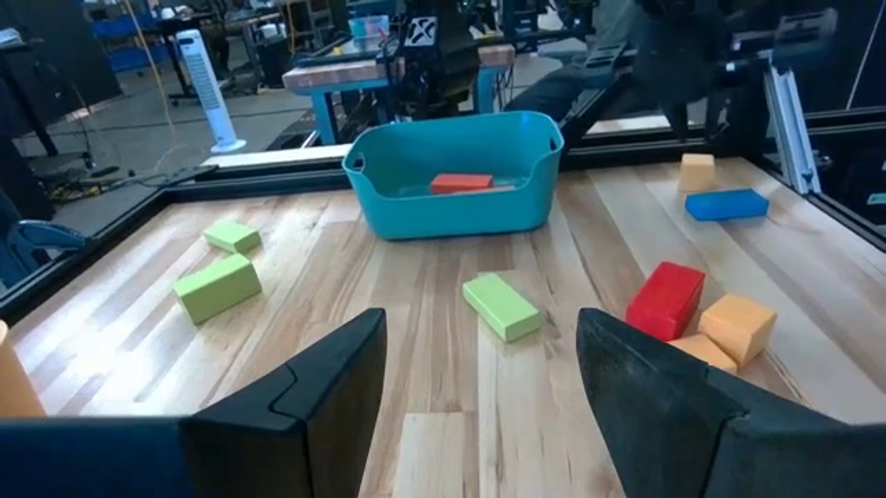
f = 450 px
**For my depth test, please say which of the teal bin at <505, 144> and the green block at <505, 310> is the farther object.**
Of the teal bin at <505, 144> and the green block at <505, 310>, the more remote from the camera is the teal bin.

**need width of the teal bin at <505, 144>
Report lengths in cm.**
The true width of the teal bin at <505, 144> is 18.3 centimetres.

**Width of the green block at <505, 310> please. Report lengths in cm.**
To fit around the green block at <505, 310>, the fingers should spread 3.1 centimetres.

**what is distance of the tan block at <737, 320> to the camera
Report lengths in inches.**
The distance from the camera to the tan block at <737, 320> is 10.3 inches.

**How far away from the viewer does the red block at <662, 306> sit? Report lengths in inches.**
The red block at <662, 306> has a depth from the camera of 10.9 inches.

